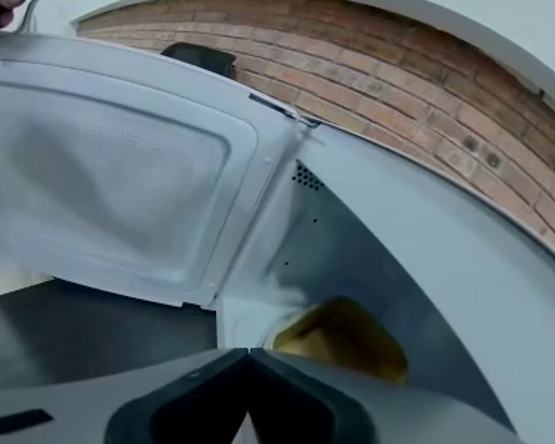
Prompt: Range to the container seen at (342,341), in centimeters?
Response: The camera is 24.2 cm from the container seen at (342,341).

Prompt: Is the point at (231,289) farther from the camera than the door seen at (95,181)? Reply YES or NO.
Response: YES

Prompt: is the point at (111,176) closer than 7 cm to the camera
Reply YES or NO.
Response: NO

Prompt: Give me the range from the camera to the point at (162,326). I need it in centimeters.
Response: The point at (162,326) sits about 22.1 cm away.

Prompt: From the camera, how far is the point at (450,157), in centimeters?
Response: I'd say 49.9 cm.

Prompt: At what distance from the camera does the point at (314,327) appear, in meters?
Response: It's 0.239 m away.

